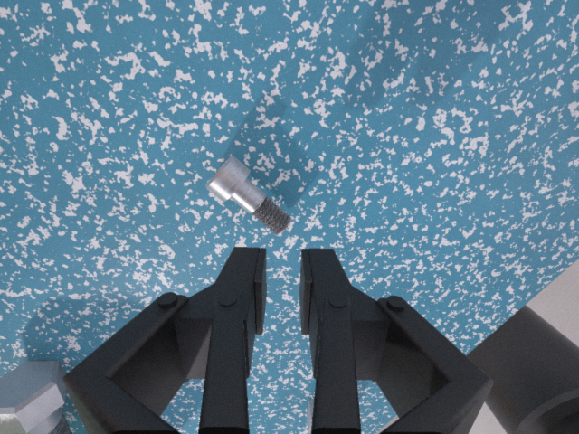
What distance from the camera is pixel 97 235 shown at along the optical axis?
0.134 metres

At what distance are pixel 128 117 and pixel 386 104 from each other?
0.370 ft

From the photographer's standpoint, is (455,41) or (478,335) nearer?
(455,41)

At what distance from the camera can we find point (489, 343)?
23.2 cm

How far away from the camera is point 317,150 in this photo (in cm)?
12.4

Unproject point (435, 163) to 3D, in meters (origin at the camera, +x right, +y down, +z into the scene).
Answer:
(0.071, -0.026, 0.130)

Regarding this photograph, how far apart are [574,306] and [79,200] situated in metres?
0.602

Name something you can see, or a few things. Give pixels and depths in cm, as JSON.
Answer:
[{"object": "bolt", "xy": [247, 195], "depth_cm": 11.5}]

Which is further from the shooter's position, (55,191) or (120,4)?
(55,191)

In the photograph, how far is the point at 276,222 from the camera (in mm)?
122

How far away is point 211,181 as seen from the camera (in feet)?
0.357

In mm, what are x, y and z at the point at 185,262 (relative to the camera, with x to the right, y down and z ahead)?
(-57, 25, 144)

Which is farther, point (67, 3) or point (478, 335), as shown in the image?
point (478, 335)

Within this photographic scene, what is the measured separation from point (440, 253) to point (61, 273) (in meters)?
0.208

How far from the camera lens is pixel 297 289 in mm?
155

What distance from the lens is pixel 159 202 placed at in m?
0.129

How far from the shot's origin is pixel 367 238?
0.473 feet

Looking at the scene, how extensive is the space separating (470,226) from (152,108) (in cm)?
16.9
